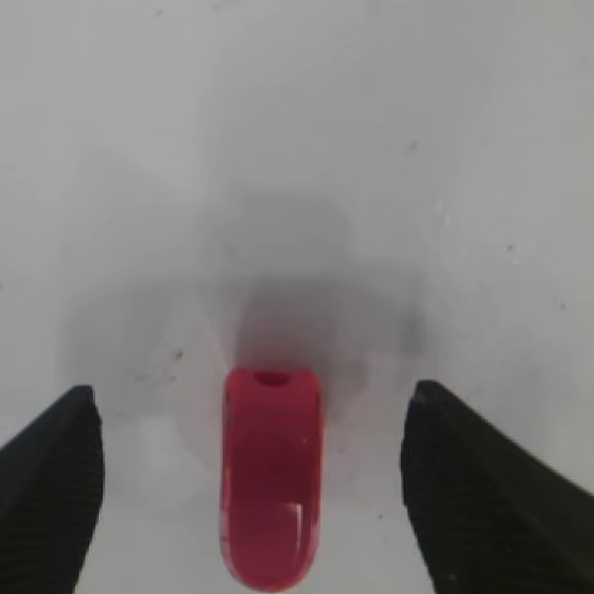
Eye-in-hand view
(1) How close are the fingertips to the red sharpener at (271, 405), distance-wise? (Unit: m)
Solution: 0.005 m
